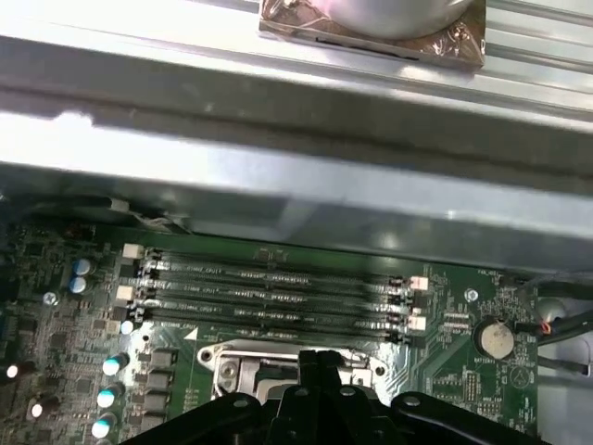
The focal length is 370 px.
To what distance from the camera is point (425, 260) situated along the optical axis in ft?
0.67

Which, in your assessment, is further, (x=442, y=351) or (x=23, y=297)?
(x=442, y=351)

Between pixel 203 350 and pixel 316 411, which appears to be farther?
pixel 203 350

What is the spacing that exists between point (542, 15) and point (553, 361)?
247 mm

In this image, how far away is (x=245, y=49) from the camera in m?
0.24

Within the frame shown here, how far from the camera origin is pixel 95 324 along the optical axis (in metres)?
0.19

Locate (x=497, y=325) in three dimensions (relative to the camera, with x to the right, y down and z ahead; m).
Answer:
(0.115, 0.056, 0.207)

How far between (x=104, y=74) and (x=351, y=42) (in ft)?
0.75

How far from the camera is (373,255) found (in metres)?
0.20

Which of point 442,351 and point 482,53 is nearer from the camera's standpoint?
point 442,351

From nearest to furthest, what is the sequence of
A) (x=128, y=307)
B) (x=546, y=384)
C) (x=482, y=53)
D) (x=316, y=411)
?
(x=316, y=411) < (x=128, y=307) < (x=546, y=384) < (x=482, y=53)

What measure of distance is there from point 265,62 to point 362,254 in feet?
0.46

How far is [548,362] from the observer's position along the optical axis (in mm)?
228

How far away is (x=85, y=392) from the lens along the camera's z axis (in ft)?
0.60

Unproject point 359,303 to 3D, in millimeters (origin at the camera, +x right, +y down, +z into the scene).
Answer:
(36, 43, 204)

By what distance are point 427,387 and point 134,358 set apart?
6.24 inches

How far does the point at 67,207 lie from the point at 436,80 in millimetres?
239

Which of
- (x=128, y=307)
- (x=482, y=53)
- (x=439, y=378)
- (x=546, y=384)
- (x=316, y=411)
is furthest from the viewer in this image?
(x=482, y=53)

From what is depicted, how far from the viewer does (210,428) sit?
0.307 ft

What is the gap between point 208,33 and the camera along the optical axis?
241 mm

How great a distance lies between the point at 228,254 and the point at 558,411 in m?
0.22

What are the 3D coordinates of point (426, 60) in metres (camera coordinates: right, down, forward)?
(0.091, -0.115, 0.252)

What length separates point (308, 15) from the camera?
0.793 ft
